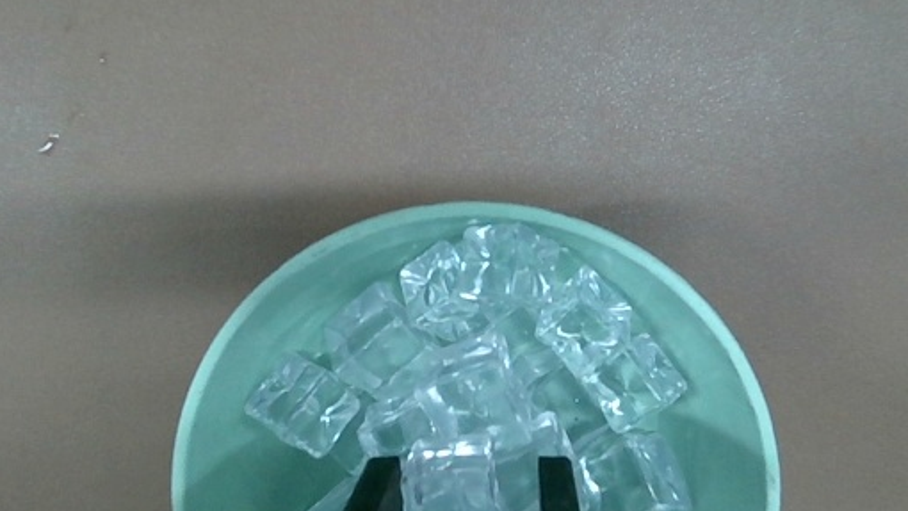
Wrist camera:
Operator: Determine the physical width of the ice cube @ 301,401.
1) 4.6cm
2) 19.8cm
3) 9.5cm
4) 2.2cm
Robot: 4
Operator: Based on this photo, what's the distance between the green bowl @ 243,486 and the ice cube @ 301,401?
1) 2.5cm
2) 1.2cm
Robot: 1
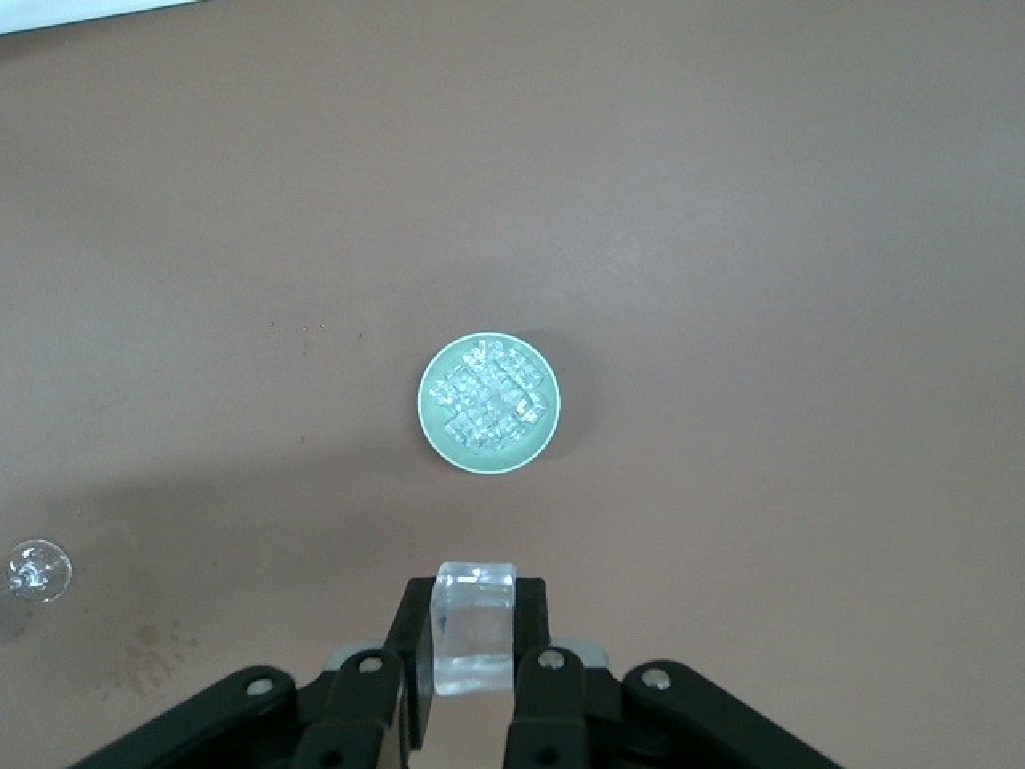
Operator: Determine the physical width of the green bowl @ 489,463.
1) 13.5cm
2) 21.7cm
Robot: 1
